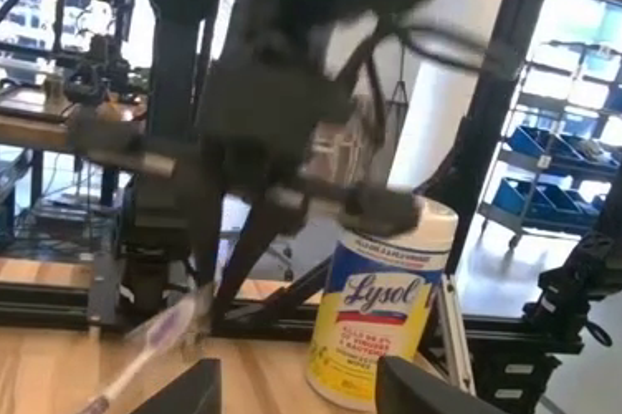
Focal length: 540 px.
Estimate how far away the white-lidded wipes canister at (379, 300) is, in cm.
52.5
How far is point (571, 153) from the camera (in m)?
4.545
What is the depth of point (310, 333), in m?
0.665
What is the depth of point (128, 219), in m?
0.565
